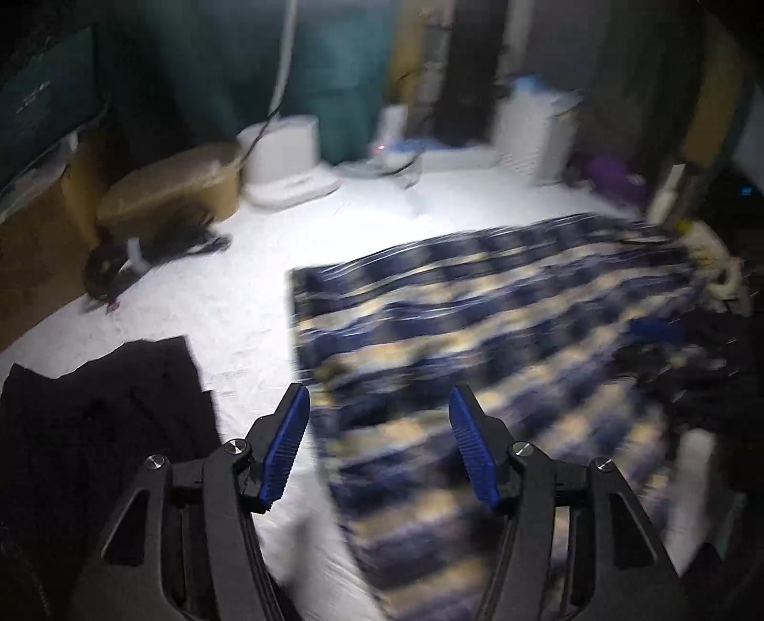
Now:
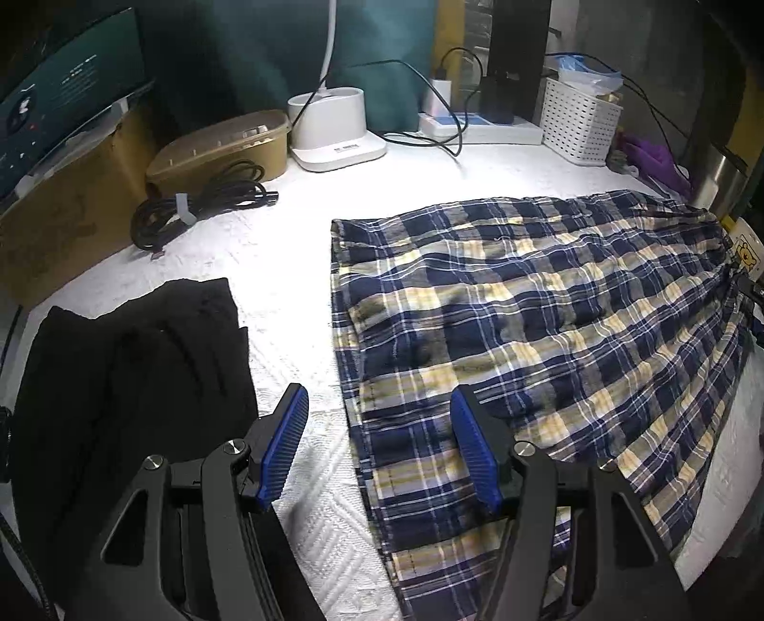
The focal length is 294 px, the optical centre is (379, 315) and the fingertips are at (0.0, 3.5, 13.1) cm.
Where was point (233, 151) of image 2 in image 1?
[184, 192]
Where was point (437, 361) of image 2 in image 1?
[406, 416]
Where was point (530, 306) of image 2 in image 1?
[496, 352]
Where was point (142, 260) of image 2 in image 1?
[96, 312]
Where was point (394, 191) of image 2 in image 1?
[350, 230]
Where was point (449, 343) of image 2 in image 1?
[417, 398]
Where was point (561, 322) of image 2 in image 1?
[527, 360]
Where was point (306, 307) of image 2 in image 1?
[269, 364]
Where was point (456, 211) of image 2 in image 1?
[416, 252]
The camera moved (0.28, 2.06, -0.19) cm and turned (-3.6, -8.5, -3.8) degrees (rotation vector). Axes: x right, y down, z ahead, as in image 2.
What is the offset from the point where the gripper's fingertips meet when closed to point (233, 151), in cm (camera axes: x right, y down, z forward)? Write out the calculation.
Same point in image 1: (184, 192)
Lens distortion: too large to triangulate
Estimated depth ≈ 22.2 cm
Right of the camera ≈ -13.9 cm
Down from the camera ≈ -15.5 cm
From the fingertips = (right, down, depth) - fingertips = (-13.9, -15.5, 22.2) - (0.0, 3.5, 13.1) = (-13.9, -19.0, 9.1) cm
Between the fingers? no
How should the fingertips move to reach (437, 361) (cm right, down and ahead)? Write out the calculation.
Same point in image 1: (406, 416)
Lens distortion: too large to triangulate
Estimated depth ≈ 14.0 cm
Right of the camera = (x - centre x) * depth / focal length = (437 - 379) * 14.0 / 294 = 2.8 cm
Down from the camera = (y - centre y) * depth / focal length = (361 - 315) * 14.0 / 294 = 2.2 cm
From the fingertips = (right, down, depth) - fingertips = (2.8, 2.2, 14.0) - (0.0, 3.5, 13.1) = (2.8, -1.3, 0.9) cm
Between the fingers? maybe
